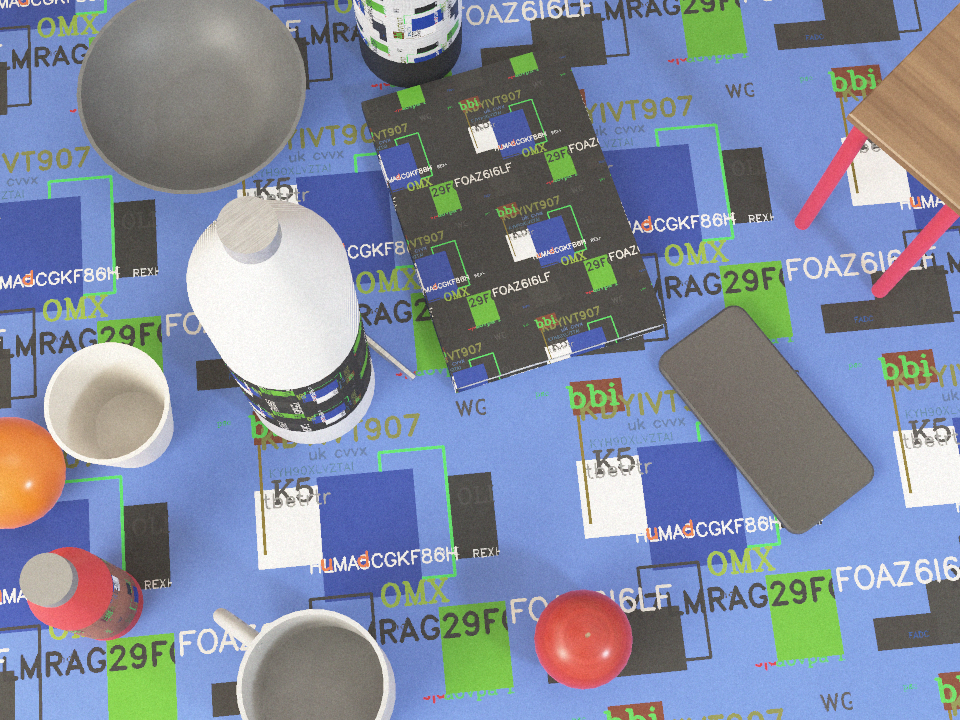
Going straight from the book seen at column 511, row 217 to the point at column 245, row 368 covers 284 mm.
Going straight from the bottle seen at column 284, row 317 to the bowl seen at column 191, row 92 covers 368 mm.
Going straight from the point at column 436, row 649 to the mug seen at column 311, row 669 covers 83 mm.
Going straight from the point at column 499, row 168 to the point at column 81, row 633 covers 426 mm.
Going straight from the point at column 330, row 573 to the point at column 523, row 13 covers 439 mm.
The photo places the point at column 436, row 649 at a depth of 952 mm.
